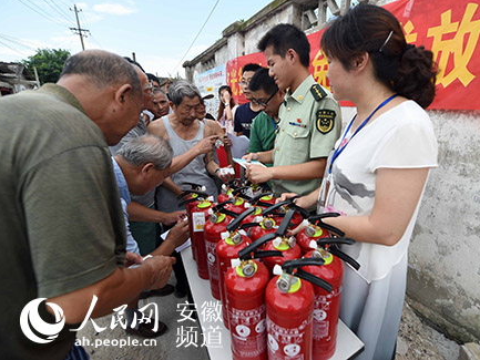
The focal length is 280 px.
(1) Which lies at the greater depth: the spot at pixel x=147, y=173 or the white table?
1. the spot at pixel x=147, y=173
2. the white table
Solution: 1
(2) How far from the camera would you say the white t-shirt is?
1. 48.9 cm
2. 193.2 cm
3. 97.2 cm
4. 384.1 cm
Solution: 3
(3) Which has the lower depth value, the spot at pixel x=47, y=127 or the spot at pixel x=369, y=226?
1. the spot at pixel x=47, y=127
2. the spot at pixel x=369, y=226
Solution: 1
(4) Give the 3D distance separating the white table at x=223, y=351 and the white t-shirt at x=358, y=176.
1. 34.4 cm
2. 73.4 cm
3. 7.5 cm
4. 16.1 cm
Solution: 2
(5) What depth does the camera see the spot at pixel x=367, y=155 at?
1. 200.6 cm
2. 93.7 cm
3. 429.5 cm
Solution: 2
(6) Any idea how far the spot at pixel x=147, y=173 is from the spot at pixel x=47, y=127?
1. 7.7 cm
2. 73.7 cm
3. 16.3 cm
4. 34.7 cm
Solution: 2
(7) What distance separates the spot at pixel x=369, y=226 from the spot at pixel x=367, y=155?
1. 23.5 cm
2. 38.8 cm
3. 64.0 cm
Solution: 1
